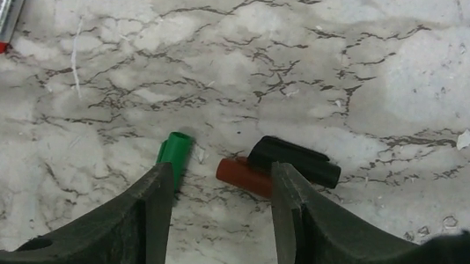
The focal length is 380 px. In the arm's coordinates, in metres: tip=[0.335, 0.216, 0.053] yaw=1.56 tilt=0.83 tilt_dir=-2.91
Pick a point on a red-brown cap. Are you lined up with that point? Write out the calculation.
Red-brown cap: pixel (241, 173)
Spot straight below the gripper: (244, 155)
Error right in the image: about 0.000 m
Error up in the image: about -0.008 m
Image right, in the arm's axes = (cos(yaw), sin(yaw)) = (cos(1.56), sin(1.56)) = (0.011, 1.000)
Image up, in the arm's axes = (-sin(yaw), cos(yaw)) = (-1.000, 0.011)
Move = error right * image right + error up * image up = 0.000 * (0.011, 1.000) + (-0.008) * (-1.000, 0.011) = (0.008, 0.000) m
Goal = tip + move = (0.335, 0.216) + (0.008, 0.000) = (0.343, 0.216) m
Distance to move = sqrt(0.008^2 + 0.000^2) = 0.008 m
Lined up (within 0.02 m)? 0.008 < 0.02, so yes
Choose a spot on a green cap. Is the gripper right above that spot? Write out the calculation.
Green cap: pixel (174, 151)
Spot straight below the gripper: (244, 155)
Error right in the image: about -0.033 m
Error up in the image: about 0.002 m
Image right, in the arm's axes = (cos(yaw), sin(yaw)) = (cos(1.56), sin(1.56)) = (0.011, 1.000)
Image up, in the arm's axes = (-sin(yaw), cos(yaw)) = (-1.000, 0.011)
Move = error right * image right + error up * image up = -0.033 * (0.011, 1.000) + 0.002 * (-1.000, 0.011) = (-0.002, -0.033) m
Goal = tip + move = (0.335, 0.216) + (-0.002, -0.033) = (0.333, 0.183) m
Distance to move = sqrt((-0.002)^2 + (-0.033)^2) = 0.033 m
Lined up (within 0.02 m)? 0.033 >= 0.02, so no
